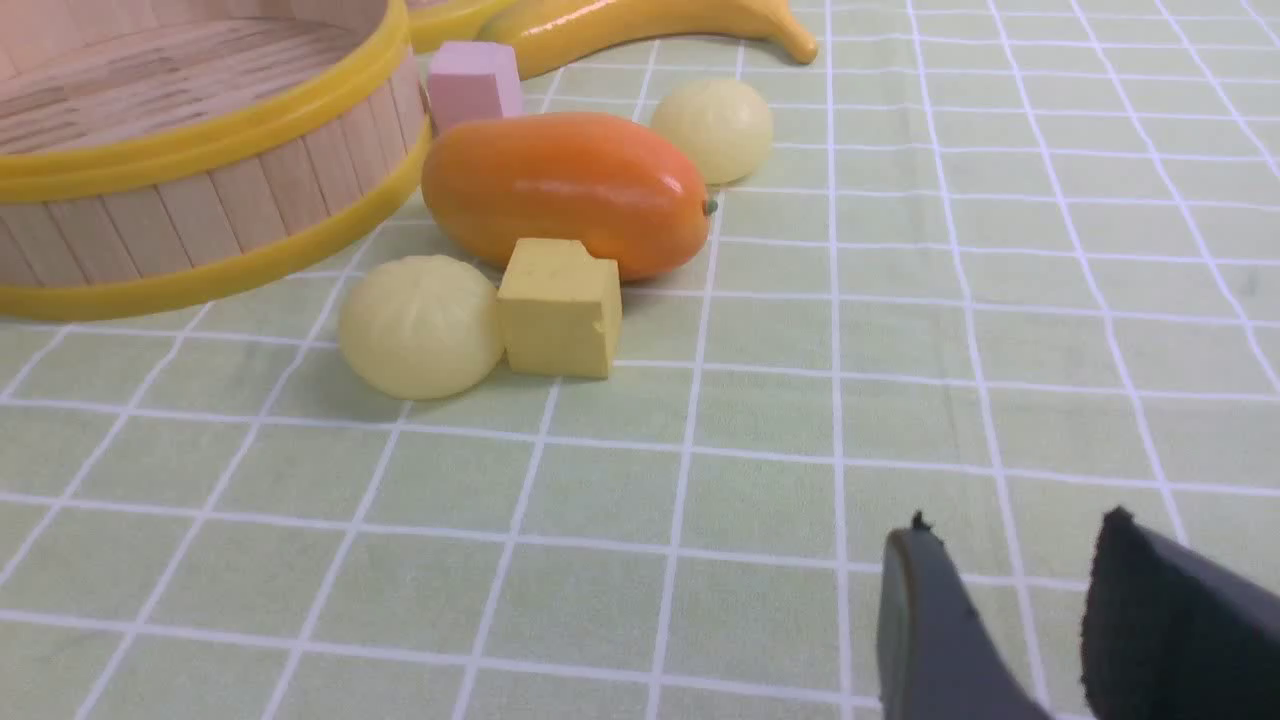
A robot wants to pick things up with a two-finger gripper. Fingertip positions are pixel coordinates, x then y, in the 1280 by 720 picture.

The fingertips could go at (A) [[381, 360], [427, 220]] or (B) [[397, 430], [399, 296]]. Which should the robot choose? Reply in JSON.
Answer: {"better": "B", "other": "finger_hits_object"}

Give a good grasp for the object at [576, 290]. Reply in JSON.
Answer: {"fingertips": [[483, 434], [492, 272]]}

